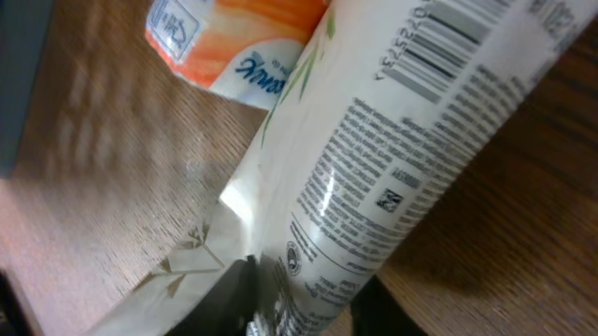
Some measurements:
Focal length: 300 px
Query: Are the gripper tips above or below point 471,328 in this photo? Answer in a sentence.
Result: In the photo, the gripper tips are above point 471,328.
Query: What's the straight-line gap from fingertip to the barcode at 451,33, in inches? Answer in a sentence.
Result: Distance is 3.0 inches.
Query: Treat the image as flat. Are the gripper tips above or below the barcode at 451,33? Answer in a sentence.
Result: In the image, the gripper tips are below the barcode at 451,33.
